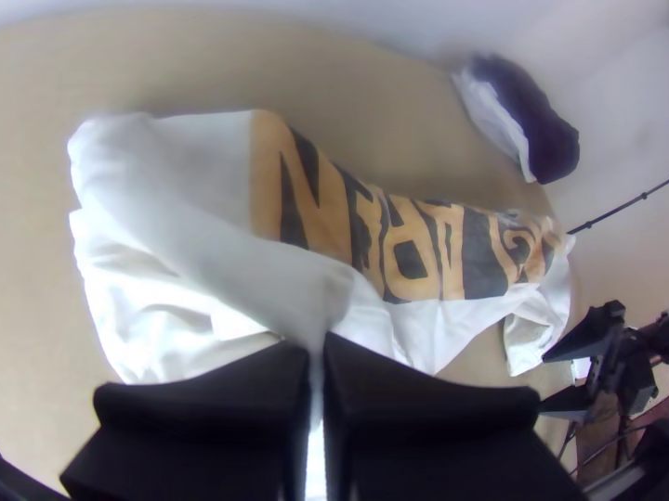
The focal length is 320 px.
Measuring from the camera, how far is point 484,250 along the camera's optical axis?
276 millimetres

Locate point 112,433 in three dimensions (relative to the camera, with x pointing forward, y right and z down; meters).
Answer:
(0.036, -0.035, 0.030)

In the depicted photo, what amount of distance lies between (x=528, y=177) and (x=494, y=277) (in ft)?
1.600

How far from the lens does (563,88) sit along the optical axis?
0.993 meters

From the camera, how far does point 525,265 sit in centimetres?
28.0

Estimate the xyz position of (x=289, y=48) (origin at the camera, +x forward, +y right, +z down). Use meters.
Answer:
(0.326, -0.050, -0.242)

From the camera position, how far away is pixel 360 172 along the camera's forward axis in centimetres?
29.9

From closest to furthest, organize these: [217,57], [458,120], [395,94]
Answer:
[217,57] < [395,94] < [458,120]

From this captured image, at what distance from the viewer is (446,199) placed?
0.369 metres

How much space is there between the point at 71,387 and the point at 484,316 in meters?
0.303

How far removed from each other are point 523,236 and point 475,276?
92mm

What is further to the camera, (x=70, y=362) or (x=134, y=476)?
(x=70, y=362)

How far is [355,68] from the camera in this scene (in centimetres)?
38.5

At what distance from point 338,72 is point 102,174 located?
316mm

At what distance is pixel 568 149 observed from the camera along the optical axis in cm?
53.5

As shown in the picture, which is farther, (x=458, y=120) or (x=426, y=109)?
(x=458, y=120)

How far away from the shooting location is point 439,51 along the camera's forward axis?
792 mm

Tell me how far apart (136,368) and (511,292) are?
298 mm

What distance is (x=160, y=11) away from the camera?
0.799ft

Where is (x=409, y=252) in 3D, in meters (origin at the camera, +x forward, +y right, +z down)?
(0.229, 0.054, 0.002)

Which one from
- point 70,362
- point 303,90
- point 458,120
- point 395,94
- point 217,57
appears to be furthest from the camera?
point 458,120

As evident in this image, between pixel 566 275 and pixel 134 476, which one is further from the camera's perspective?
pixel 566 275

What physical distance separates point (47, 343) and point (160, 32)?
11.72 inches
